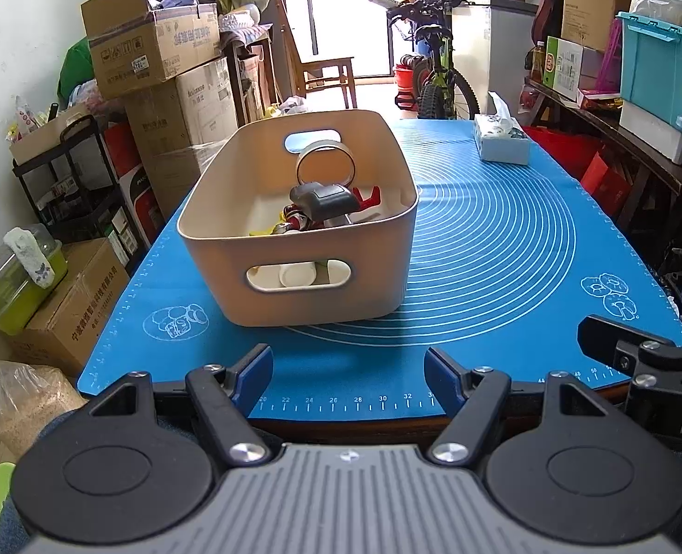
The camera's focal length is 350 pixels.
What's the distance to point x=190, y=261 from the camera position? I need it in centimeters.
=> 41.9 centimeters
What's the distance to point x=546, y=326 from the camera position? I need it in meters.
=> 0.291 meters
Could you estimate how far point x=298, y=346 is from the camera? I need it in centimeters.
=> 30.9 centimeters
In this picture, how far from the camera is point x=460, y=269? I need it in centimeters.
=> 36.0 centimeters
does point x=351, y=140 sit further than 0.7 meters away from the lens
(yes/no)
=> No
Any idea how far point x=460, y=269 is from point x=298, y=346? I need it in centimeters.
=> 18.9 centimeters
